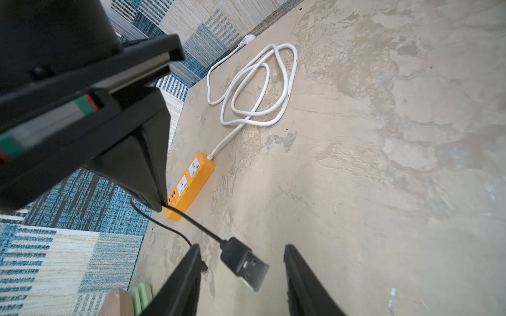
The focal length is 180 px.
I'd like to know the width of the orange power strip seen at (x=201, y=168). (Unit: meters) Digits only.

0.053

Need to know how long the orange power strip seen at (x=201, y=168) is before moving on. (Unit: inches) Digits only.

4.9

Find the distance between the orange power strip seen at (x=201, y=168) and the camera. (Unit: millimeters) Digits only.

375

